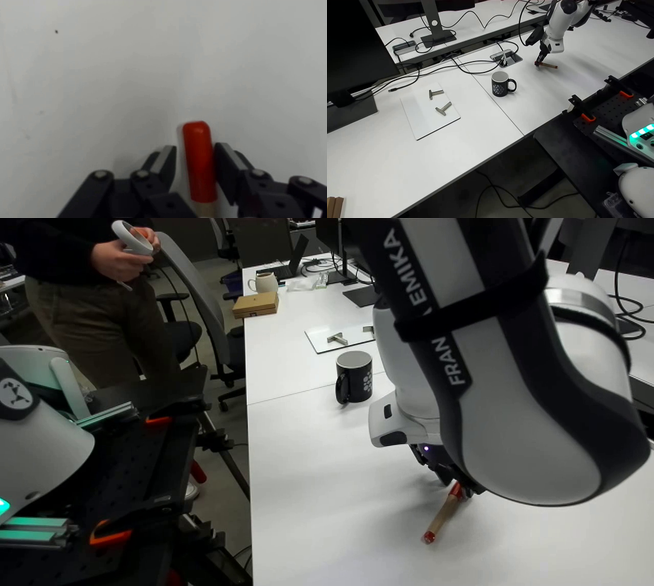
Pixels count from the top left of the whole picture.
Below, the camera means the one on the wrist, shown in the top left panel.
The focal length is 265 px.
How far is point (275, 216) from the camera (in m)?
0.094
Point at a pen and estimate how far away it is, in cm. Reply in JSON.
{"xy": [201, 167], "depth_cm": 15.4}
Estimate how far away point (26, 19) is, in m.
0.146
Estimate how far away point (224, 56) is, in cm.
16.5
